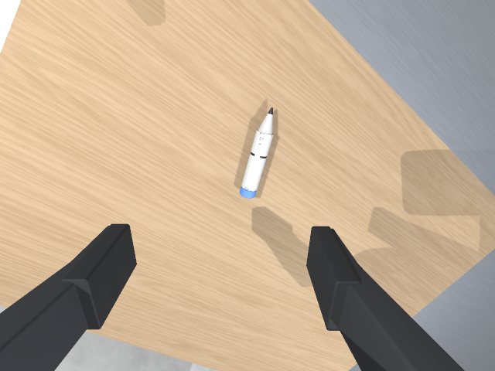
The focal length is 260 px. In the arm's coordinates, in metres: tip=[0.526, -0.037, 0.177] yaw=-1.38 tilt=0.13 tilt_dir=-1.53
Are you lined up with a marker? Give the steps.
Marker: at (257, 157)
Where the gripper would land: (214, 159)
Error right in the image ≈ 0.038 m
Error up in the image ≈ 0.006 m
Image right, in the arm's axes = (cos(yaw), sin(yaw)) = (cos(-1.38), sin(-1.38)) = (0.190, -0.982)
Image up, in the arm's axes = (-sin(yaw), cos(yaw)) = (0.982, 0.190)
Move = error right * image right + error up * image up = 0.038 * (0.190, -0.982) + 0.006 * (0.982, 0.190) = (0.013, -0.036) m
Target = tip + move = (0.526, -0.037) + (0.013, -0.036) = (0.539, -0.073) m
Distance to move = sqrt(0.013^2 + (-0.036)^2) = 0.038 m
Lined up (within 0.02 m)? 0.038 >= 0.02, so no
